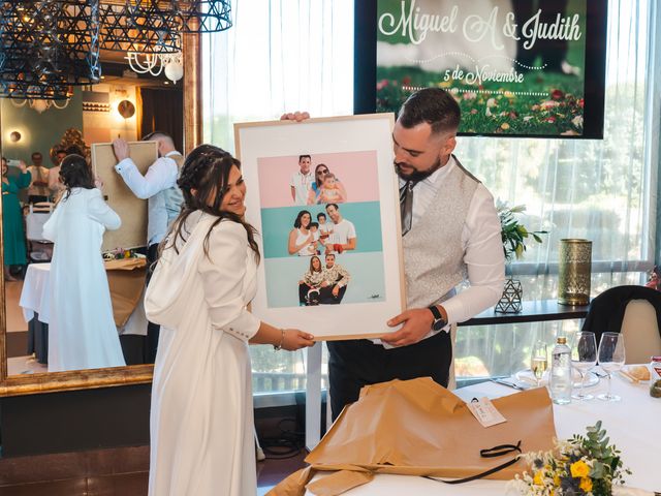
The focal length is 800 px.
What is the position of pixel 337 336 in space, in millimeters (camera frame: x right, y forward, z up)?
(20, 2416, -268)

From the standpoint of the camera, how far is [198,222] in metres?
2.48

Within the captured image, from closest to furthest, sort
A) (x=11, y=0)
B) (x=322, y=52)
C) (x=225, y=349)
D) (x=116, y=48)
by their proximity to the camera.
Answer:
(x=11, y=0), (x=225, y=349), (x=116, y=48), (x=322, y=52)

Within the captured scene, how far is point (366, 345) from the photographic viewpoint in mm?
2516

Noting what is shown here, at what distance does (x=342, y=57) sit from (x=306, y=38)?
0.22 m

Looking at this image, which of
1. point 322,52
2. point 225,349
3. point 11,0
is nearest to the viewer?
point 11,0

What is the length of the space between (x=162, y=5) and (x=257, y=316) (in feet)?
6.50

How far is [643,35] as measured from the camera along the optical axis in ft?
15.6

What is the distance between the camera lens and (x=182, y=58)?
3.84 metres

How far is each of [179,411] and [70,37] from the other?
1.91 metres

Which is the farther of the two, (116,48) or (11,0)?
(116,48)

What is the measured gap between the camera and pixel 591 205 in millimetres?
4871

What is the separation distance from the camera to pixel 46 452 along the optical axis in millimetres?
3838

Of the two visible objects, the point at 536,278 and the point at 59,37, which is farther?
the point at 536,278

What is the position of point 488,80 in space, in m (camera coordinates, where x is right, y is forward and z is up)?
(0.88, 4.45, 0.94)

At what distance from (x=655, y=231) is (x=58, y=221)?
351 cm

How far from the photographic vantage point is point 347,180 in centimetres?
245

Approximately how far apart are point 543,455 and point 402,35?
3162 mm

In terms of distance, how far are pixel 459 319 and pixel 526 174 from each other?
2575 millimetres

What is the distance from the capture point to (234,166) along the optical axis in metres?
2.50

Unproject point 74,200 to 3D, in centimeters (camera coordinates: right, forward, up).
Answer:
(-117, 366, 22)

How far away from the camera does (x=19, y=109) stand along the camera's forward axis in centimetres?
357

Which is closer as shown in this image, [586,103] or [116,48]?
[116,48]
